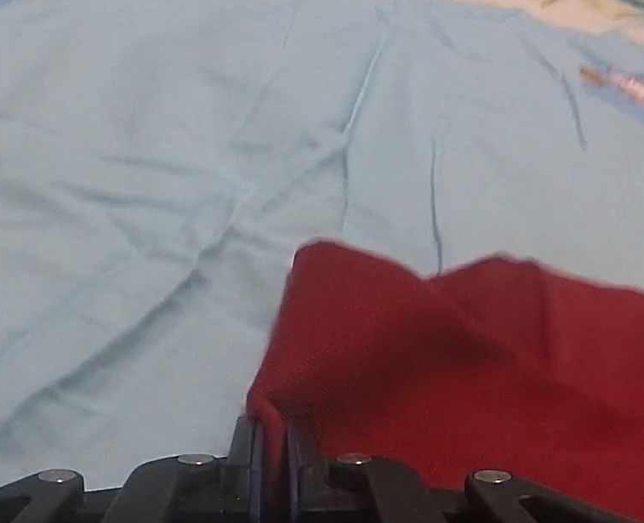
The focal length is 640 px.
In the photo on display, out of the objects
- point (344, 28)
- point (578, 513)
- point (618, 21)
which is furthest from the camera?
point (618, 21)

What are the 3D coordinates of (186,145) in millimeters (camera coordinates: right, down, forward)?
(-61, -53, 282)

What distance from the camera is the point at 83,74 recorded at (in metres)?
0.330

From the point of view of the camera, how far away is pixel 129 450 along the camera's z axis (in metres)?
0.154

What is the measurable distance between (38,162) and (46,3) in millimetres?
246

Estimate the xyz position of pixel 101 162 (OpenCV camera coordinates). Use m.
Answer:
(-0.093, -0.043, 0.256)

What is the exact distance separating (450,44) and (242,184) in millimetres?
388

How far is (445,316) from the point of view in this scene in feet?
0.659

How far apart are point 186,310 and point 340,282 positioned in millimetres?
50

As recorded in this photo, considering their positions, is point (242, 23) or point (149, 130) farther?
point (242, 23)

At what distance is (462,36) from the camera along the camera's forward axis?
2.010ft

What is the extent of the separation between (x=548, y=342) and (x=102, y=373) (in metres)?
0.162

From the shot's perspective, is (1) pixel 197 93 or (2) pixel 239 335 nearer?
(2) pixel 239 335

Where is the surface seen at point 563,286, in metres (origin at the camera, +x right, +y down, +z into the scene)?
(0.106, 0.010, 0.265)

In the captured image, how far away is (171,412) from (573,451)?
0.122 m

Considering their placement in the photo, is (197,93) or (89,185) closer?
(89,185)

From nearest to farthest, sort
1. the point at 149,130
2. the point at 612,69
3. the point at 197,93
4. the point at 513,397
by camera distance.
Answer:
1. the point at 513,397
2. the point at 149,130
3. the point at 197,93
4. the point at 612,69

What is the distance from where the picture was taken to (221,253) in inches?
8.86

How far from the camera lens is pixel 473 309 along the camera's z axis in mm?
234

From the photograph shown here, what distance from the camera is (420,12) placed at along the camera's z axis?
653mm

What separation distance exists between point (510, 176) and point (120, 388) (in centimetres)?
27.8

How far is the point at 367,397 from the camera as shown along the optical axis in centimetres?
17.8

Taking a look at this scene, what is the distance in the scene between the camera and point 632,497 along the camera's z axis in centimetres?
16.6
